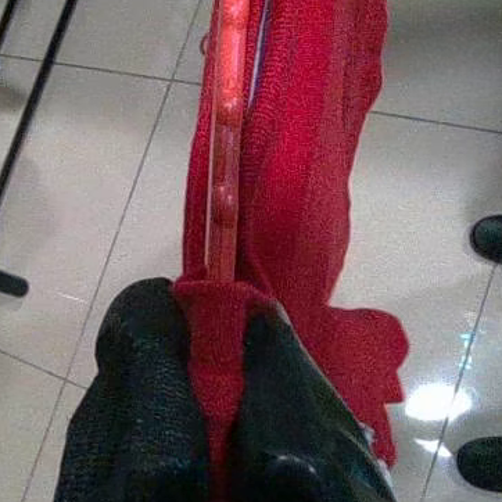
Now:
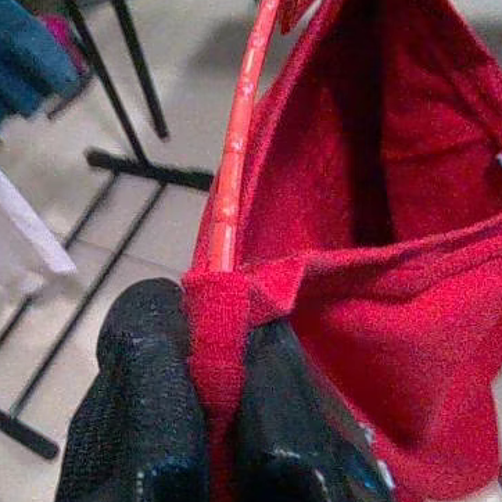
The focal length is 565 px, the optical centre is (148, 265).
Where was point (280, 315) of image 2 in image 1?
on the gripper
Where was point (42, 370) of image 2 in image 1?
out of view
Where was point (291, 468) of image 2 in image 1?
on the gripper
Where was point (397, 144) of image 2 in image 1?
out of view
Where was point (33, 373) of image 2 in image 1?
out of view
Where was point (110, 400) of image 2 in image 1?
on the gripper
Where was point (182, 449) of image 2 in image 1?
on the gripper
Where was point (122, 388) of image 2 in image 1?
on the gripper
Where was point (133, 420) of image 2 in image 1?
on the gripper
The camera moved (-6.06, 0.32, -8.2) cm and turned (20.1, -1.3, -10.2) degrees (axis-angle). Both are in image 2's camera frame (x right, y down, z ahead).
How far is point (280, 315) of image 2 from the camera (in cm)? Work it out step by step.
Match in image 1: it moves with the camera, so can't triangulate
Depth ≈ 7.5 cm
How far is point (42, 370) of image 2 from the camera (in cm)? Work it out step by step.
Match in image 1: out of view, so can't triangulate
Depth ≈ 110.1 cm
